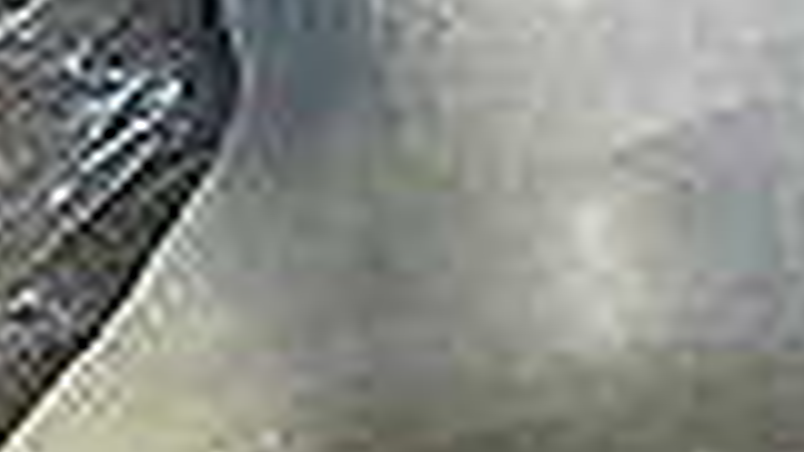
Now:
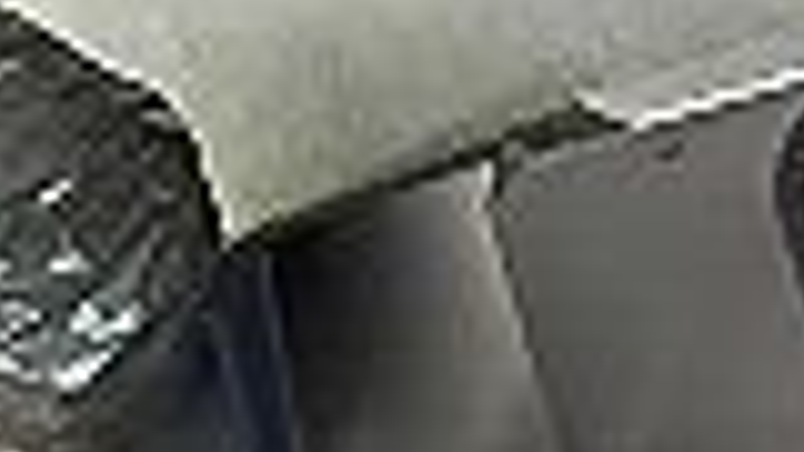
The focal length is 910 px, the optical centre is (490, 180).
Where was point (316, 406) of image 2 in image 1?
out of view
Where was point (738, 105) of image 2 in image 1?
out of view
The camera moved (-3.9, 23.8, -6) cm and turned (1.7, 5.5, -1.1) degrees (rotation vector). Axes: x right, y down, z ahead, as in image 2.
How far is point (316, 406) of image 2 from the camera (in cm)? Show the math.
Match in image 1: out of view, so can't triangulate
Estimated depth ≈ 53.1 cm
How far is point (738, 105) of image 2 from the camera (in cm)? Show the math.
Match in image 1: out of view, so can't triangulate
Estimated depth ≈ 35.5 cm
